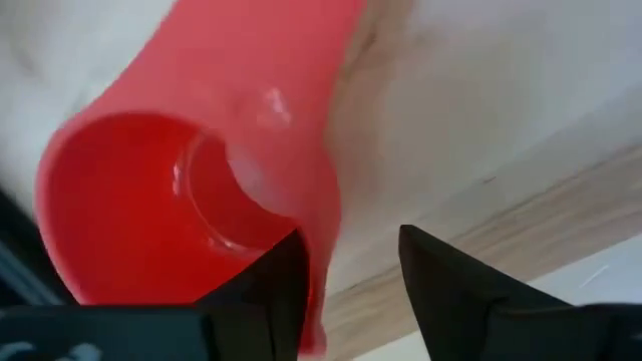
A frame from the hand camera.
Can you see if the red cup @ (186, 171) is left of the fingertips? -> yes
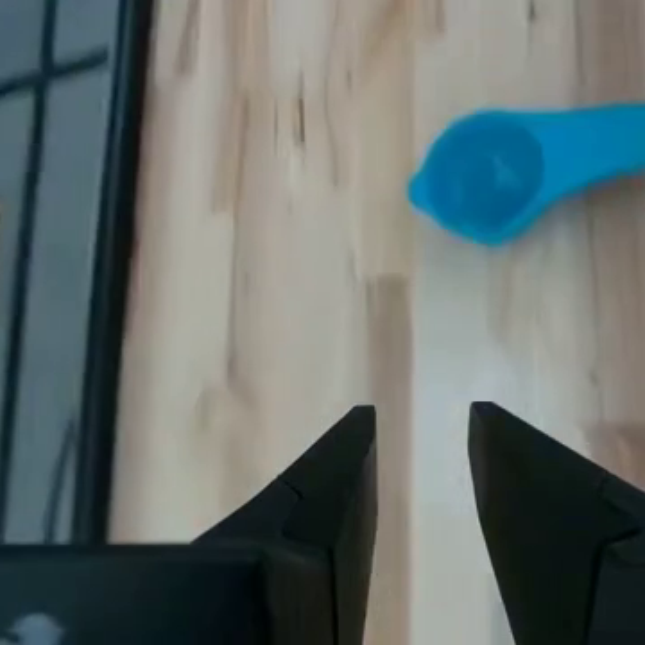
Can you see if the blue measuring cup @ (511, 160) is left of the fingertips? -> no
